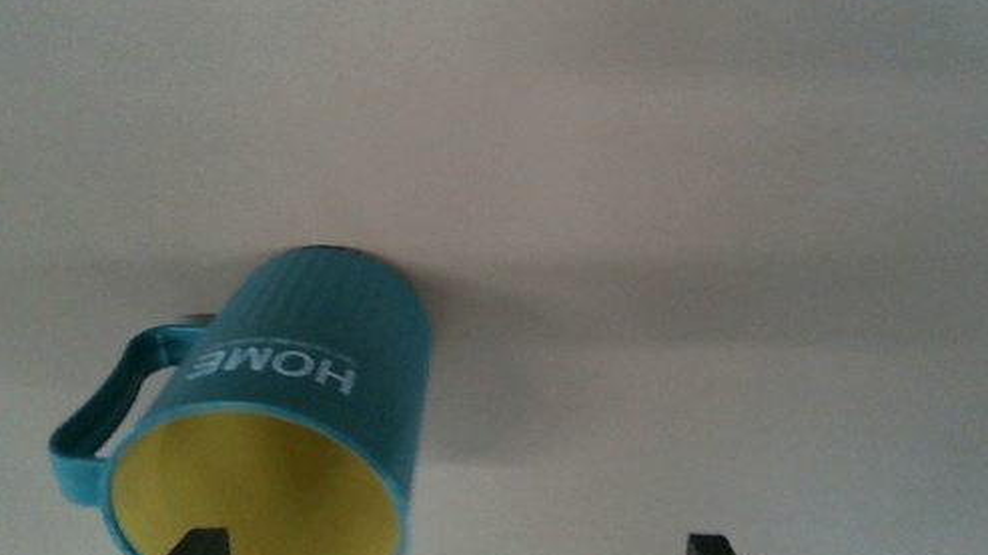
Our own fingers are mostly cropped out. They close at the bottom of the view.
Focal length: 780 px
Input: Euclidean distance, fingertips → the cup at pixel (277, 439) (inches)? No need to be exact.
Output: 6 in
